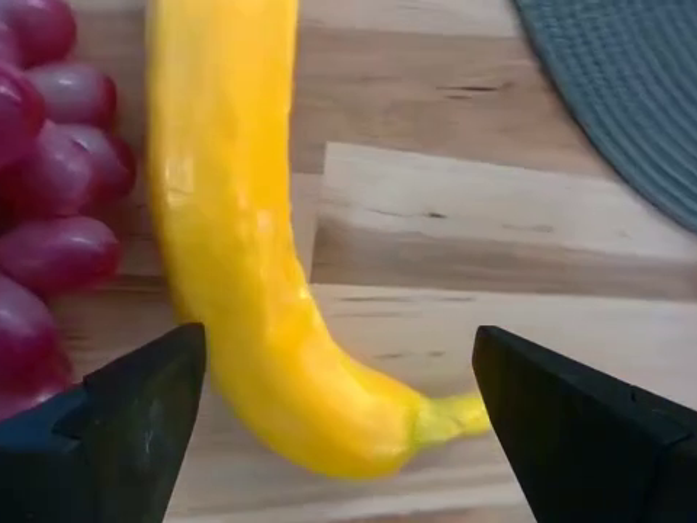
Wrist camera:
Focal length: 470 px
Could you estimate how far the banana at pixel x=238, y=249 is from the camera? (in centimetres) 10.5cm.
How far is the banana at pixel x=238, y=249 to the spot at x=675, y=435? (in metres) 0.083m.
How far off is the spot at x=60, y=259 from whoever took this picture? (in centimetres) 9.0cm.
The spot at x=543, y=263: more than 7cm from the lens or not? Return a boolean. True
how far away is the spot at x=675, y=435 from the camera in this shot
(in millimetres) 64mm.
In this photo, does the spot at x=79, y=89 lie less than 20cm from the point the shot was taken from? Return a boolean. True
